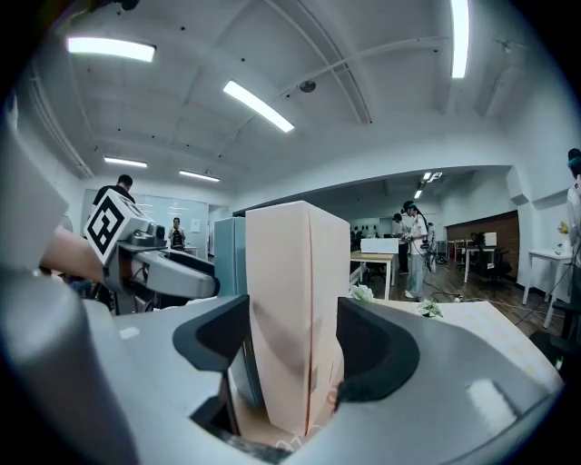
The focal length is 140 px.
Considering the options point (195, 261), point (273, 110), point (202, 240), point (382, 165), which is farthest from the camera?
point (202, 240)

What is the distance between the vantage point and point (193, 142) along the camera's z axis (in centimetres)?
295.6

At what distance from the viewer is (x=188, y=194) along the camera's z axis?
410.5 centimetres

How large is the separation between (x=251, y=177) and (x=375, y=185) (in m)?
4.996

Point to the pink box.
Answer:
(291,300)

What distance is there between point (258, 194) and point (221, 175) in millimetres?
2020

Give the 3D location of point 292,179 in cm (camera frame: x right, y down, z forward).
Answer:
(-1.2, -131.3, 342.4)

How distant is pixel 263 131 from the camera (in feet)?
9.505

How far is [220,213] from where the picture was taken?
208.32 inches

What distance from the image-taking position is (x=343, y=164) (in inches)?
101.28

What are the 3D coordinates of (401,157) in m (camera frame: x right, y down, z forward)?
(1.898, -1.271, 1.867)

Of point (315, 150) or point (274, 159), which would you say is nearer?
point (315, 150)

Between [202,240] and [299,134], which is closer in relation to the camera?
[299,134]

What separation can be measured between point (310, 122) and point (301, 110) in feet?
1.213

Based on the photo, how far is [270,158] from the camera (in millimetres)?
3996

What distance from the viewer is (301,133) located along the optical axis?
2939 millimetres

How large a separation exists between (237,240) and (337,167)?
3.007 meters

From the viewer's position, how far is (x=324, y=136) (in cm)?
280.3
